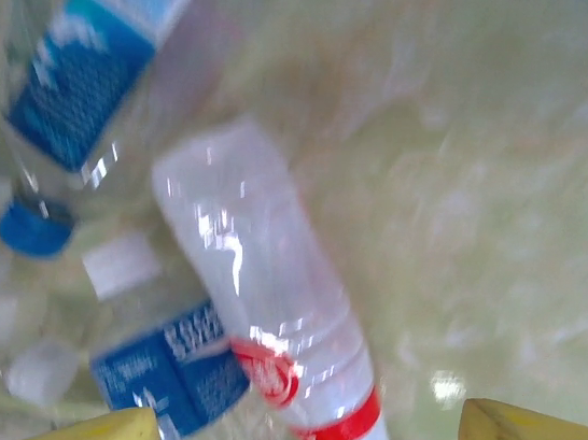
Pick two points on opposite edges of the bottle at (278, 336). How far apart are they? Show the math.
Physical span ≈ 5.3 cm
Edges: (238, 357), (348, 302)
Span in the image = √((348 − 238)² + (357 − 302)²) = 123 px
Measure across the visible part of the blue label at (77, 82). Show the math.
Physical span ≈ 4.0 cm
Edges: (34, 55), (117, 108)
Span in the image = √((117 − 34)² + (108 − 55)²) = 98 px
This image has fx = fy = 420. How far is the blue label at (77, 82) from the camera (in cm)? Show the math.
Depth = focal length × physical span / span in the image = 420 × 4.0 / 98 = 17.1 cm
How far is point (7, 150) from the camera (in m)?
0.230
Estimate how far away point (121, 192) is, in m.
0.225
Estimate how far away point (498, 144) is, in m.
0.197
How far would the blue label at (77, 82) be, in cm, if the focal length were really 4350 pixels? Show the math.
Depth = focal length × physical span / span in the image = 4350 × 4.0 / 98 = 177.6 cm
